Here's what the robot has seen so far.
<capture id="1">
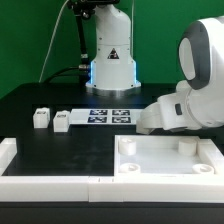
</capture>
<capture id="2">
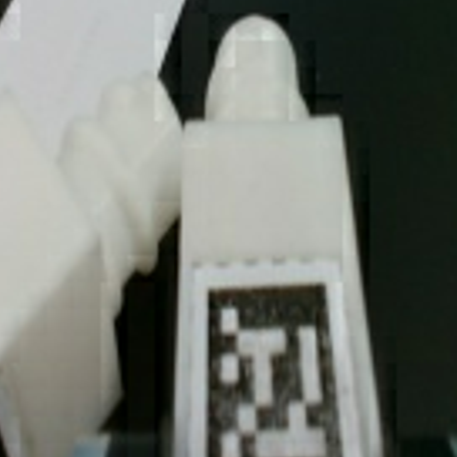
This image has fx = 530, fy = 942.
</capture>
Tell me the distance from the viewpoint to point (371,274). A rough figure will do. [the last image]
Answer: 127 millimetres.
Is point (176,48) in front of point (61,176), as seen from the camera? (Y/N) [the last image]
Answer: N.
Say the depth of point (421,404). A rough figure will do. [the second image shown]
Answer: 114 millimetres.
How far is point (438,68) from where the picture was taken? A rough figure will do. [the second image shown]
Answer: 155 millimetres.
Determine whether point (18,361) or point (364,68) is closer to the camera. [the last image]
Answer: Point (18,361).
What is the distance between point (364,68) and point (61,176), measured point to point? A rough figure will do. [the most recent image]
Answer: 93 millimetres.
